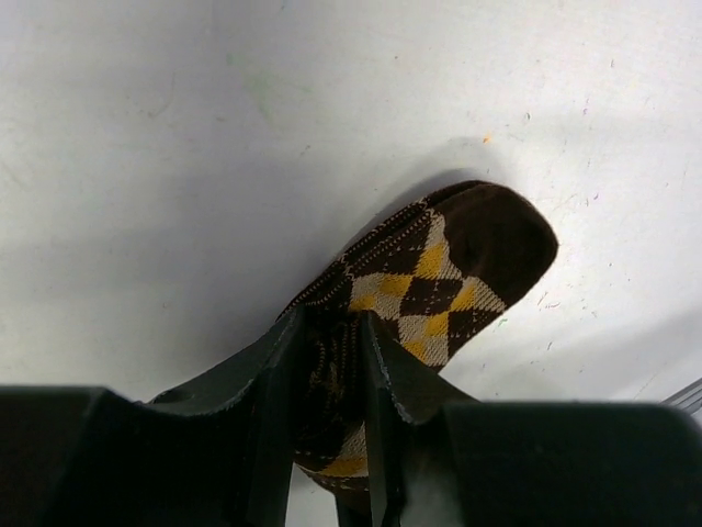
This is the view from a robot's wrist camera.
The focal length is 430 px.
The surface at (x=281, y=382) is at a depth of 10.1 cm.
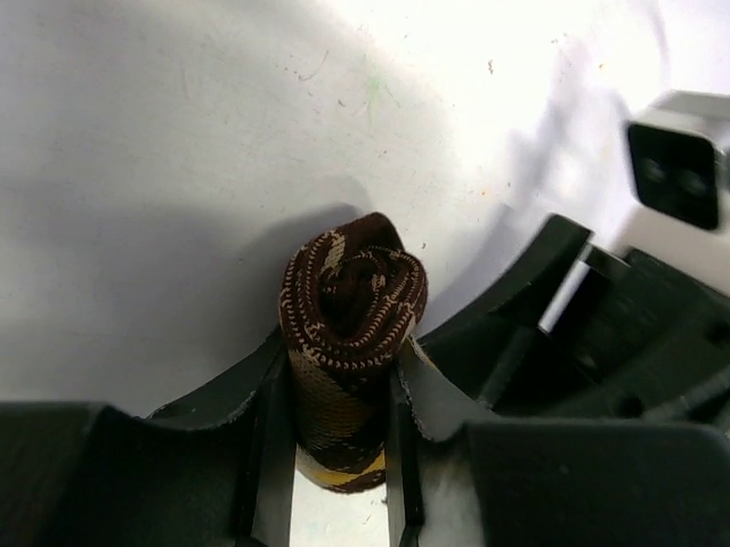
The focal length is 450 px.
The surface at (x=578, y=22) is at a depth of 20.7 cm.
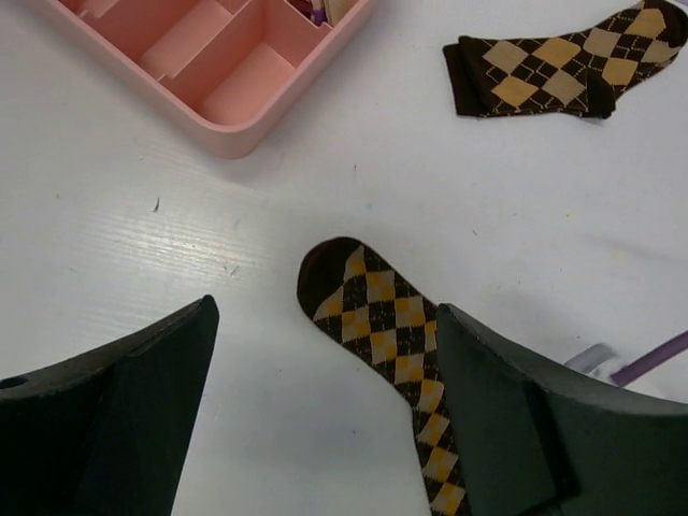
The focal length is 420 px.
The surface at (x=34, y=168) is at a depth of 31.4 cm.
